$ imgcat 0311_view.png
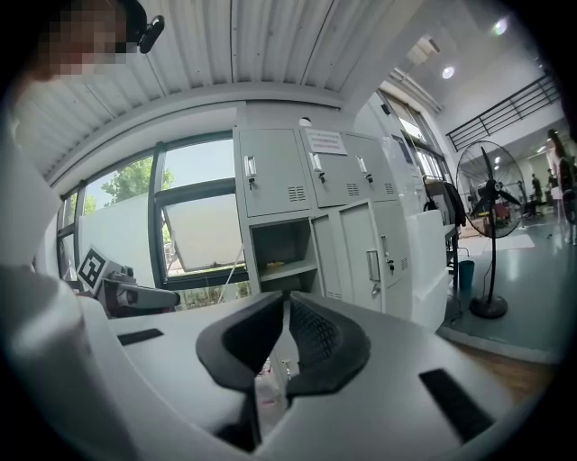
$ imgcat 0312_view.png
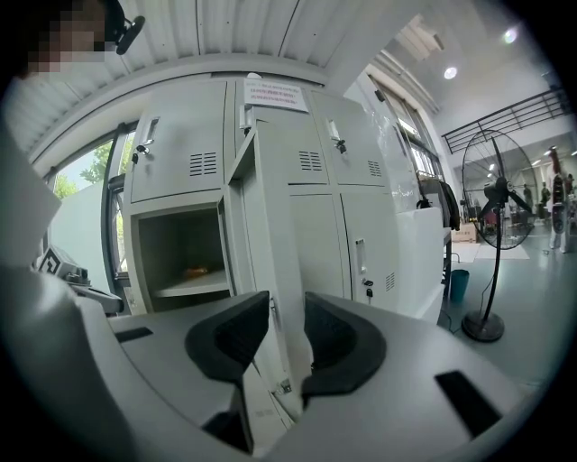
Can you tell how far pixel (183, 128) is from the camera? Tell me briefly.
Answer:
Close to 272 millimetres.
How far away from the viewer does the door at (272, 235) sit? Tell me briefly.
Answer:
It's 99 millimetres away.
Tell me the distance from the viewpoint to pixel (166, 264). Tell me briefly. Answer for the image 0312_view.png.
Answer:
Roughly 402 millimetres from the viewpoint.
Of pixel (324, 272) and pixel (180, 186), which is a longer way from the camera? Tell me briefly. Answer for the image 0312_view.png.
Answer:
Pixel (324, 272) is the more distant one.
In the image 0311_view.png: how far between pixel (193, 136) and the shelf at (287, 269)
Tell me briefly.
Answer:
It's about 1747 millimetres.
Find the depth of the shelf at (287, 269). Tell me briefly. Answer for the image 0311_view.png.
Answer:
About 597 millimetres from the camera.
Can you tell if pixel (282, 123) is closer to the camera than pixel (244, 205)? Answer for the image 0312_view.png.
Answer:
No
